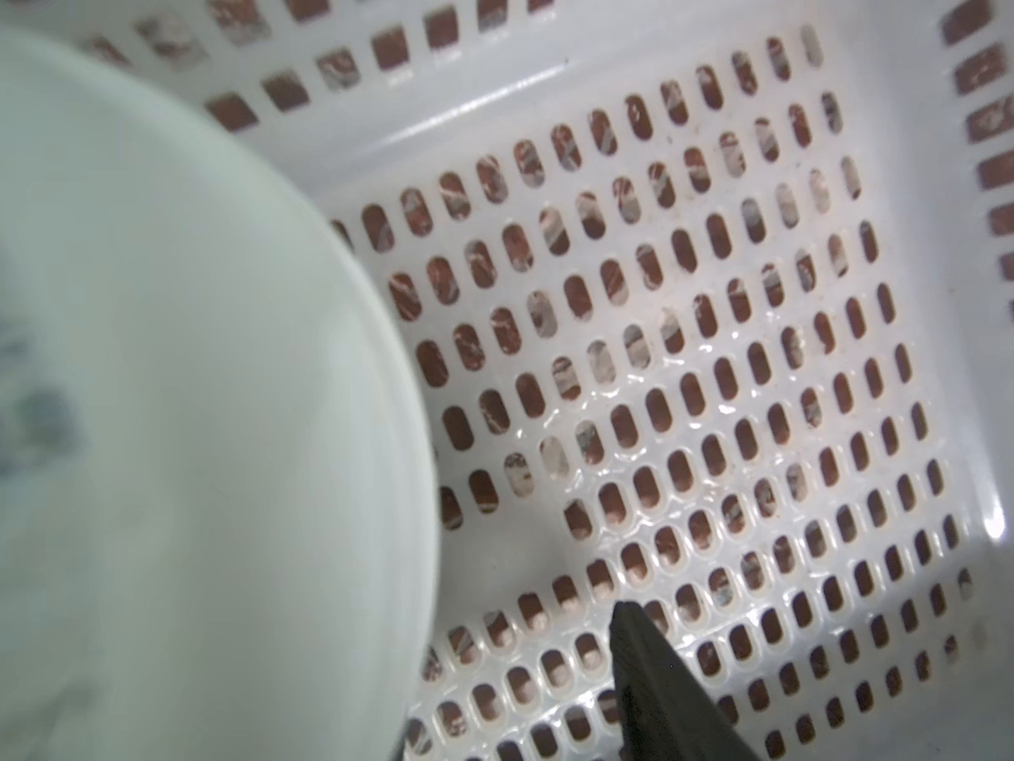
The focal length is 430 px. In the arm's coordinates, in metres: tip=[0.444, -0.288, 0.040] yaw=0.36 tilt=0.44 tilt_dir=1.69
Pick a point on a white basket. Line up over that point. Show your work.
White basket: at (966, 513)
Going straight down, the gripper lands at: (507, 593)
Gap right in the image ~ 0.126 m
Gap up in the image ~ 0.014 m
Image right, in the arm's axes = (cos(yaw), sin(yaw)) = (cos(0.36), sin(0.36)) = (0.936, 0.352)
Image up, in the arm's axes = (-sin(yaw), cos(yaw)) = (-0.352, 0.936)
Move = gap right * image right + gap up * image up = 0.126 * (0.936, 0.352) + 0.014 * (-0.352, 0.936) = (0.113, 0.057) m
Goal = tip + move = (0.444, -0.288) + (0.113, 0.057) = (0.557, -0.231) m
Distance to move = sqrt(0.113**2 + 0.057**2) = 0.127 m
Lined up to begin with (within 0.02 m)? 0.127 >= 0.02, so no
